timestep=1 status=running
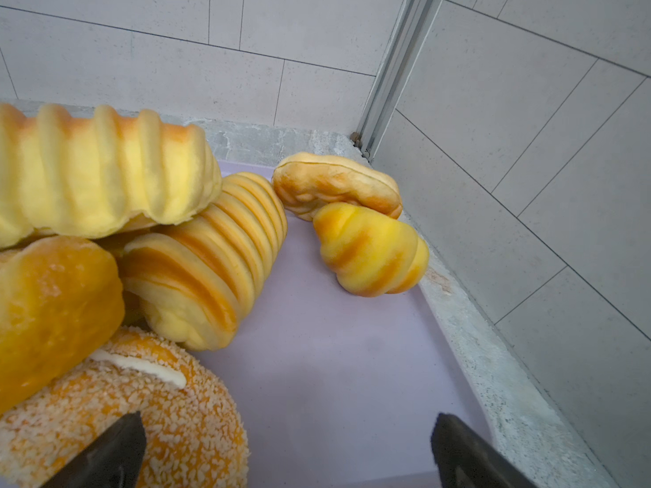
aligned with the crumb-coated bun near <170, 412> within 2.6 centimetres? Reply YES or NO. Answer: NO.
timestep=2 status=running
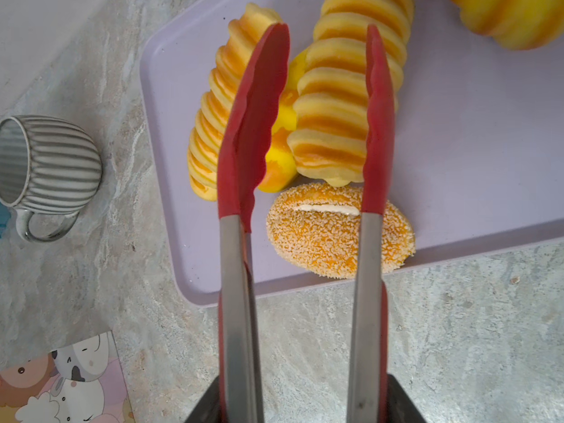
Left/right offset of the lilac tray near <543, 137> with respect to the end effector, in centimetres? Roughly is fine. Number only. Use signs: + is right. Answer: 16
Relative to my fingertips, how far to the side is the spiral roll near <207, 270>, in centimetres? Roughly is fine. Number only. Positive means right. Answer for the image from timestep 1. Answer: -3
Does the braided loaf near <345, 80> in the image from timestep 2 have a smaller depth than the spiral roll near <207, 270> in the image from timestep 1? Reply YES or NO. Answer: NO.
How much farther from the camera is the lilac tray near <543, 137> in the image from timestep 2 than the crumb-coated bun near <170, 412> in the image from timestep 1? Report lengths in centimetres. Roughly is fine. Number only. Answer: 9
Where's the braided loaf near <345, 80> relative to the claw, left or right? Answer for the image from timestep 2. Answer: right
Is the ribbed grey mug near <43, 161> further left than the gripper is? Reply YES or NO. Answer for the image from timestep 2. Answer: YES.
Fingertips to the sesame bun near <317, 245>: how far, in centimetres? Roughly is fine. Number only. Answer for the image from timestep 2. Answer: 11
